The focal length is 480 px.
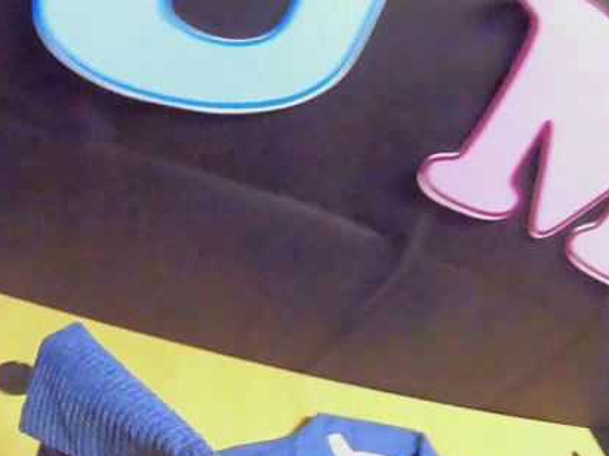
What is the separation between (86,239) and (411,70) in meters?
0.35

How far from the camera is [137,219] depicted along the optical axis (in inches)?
17.01

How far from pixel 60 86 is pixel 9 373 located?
1.135ft

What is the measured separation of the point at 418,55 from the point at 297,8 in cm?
11.2

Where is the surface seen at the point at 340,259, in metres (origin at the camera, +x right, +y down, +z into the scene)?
(0.037, 0.037, 0.490)

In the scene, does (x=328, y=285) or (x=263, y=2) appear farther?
(x=328, y=285)

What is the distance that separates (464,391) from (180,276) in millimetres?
450

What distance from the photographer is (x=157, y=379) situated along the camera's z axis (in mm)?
470

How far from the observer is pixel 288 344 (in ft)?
1.76

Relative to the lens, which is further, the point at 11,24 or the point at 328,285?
the point at 328,285

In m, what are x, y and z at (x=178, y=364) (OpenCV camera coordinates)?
(-0.141, 0.175, 0.500)

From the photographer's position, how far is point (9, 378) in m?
0.41

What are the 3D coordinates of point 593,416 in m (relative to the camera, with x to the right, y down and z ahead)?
(0.542, 0.343, 0.676)

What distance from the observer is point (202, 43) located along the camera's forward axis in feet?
1.16

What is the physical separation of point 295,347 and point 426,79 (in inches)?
14.26

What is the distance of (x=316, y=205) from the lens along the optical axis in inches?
17.79

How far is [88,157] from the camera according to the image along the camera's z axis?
0.39 metres

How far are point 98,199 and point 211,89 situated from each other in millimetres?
158

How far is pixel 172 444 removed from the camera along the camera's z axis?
0.431 ft

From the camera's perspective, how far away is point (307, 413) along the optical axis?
518mm
